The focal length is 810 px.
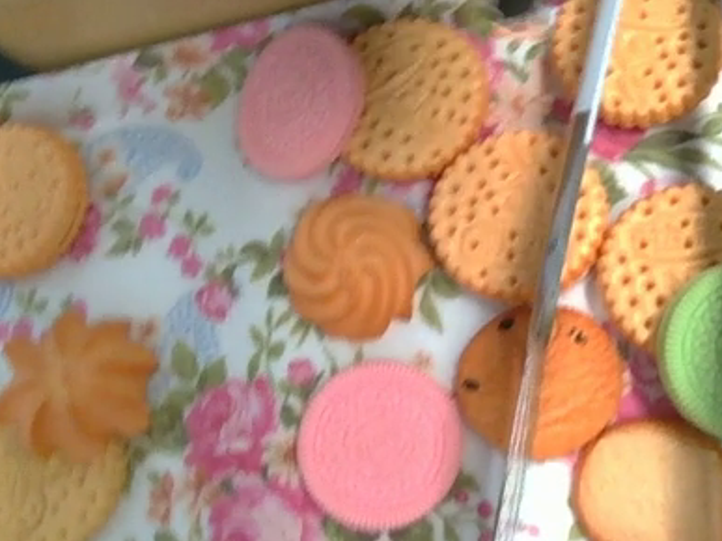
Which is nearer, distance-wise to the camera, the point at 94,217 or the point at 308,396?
the point at 308,396

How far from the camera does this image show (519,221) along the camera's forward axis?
0.700 ft

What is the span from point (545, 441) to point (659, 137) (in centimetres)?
9.0

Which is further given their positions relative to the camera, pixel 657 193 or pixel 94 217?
pixel 94 217

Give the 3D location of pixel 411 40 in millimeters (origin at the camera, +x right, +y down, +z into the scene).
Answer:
(15, -66, 235)

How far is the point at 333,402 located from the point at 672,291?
9.4 centimetres

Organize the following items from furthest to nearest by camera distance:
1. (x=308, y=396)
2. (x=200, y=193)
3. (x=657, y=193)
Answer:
(x=200, y=193) > (x=308, y=396) > (x=657, y=193)

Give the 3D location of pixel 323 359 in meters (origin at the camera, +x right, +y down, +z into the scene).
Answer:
(-0.009, 0.025, 0.231)

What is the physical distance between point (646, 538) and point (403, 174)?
11.6 cm

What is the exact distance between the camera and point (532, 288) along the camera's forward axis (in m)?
0.209

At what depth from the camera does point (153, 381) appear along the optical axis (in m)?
0.245

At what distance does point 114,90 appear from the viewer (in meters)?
0.267

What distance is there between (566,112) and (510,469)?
0.331 feet

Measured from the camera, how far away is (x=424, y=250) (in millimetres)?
224

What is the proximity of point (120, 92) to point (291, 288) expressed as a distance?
0.088 metres

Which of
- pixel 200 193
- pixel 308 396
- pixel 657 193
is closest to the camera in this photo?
pixel 657 193

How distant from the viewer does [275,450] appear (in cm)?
23.0

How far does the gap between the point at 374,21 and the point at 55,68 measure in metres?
0.100

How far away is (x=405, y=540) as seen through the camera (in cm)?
21.4

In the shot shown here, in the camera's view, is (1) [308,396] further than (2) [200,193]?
No

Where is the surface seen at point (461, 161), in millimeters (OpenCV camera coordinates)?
(28, -30, 222)

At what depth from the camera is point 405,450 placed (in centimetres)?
21.3

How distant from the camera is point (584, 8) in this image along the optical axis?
0.221 m
